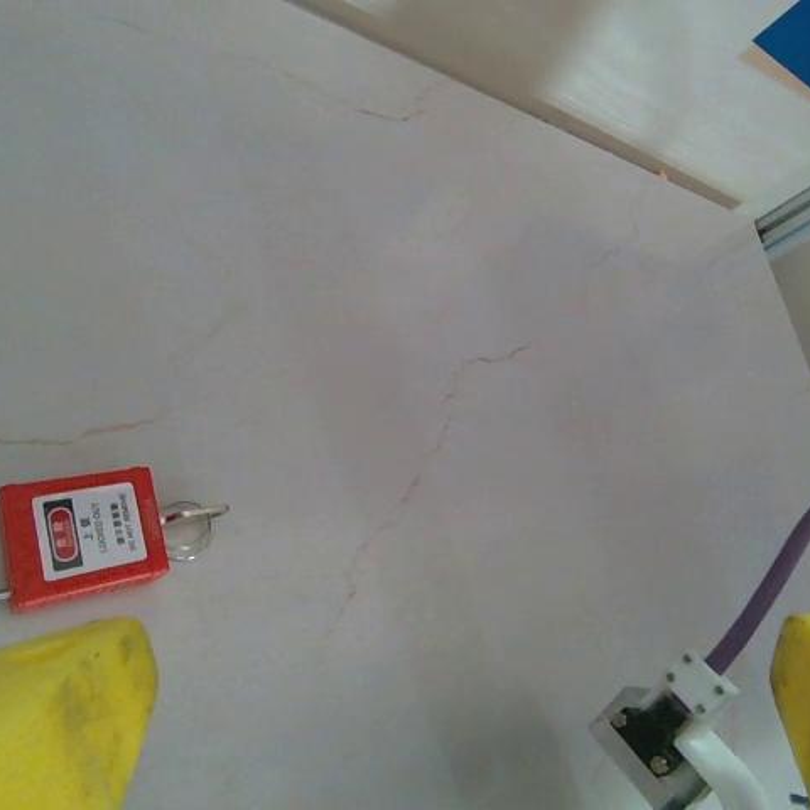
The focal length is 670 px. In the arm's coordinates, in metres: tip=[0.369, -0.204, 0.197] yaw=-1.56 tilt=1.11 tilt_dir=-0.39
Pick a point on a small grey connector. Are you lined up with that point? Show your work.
Small grey connector: pixel (660, 734)
Going straight down, the gripper lands at: (133, 726)
Offset right in the picture ≈ 0.154 m
Offset up in the picture ≈ -0.003 m
Picture right, in the arm's axes = (cos(yaw), sin(yaw)) = (cos(-1.56), sin(-1.56)) = (0.011, -1.000)
Picture up, in the arm's axes = (-sin(yaw), cos(yaw)) = (1.000, 0.011)
Move = offset right × picture right + offset up × picture up = 0.154 × (0.011, -1.000) + (-0.003) × (1.000, 0.011) = (-0.001, -0.154) m
Goal = tip + move = (0.369, -0.204) + (-0.001, -0.154) = (0.368, -0.358) m
Distance to move = √((-0.001)² + (-0.154)²) = 0.154 m
Lined up (within 0.02 m)? 0.154 ≥ 0.02, so no
